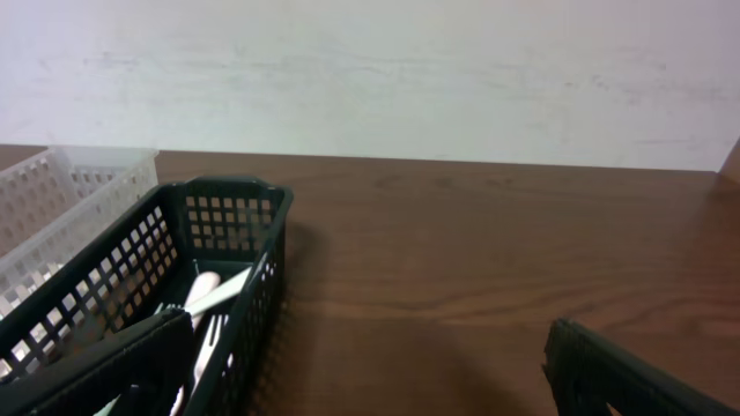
Measured from the camera, the farther of pixel (541, 149) and pixel (53, 258) is pixel (541, 149).
Pixel (619, 201) appears at a camera distance of 50.9cm.
The image puts pixel (115, 116) at a depth of 58.6cm.
Relative to the camera, pixel (567, 105) sits at a depth of 56.1cm.
